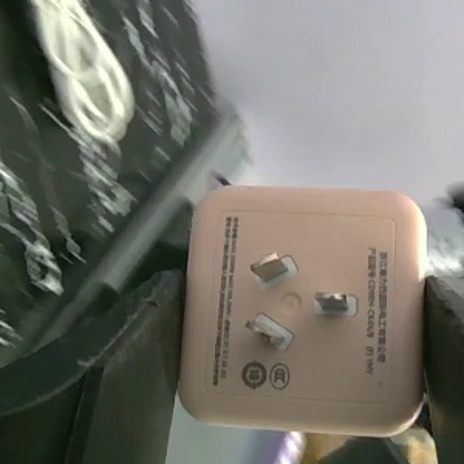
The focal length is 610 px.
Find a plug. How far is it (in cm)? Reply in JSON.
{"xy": [303, 308], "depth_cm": 13.8}
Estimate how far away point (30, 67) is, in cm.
44.1
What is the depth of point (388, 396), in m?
0.132
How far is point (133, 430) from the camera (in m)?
0.099
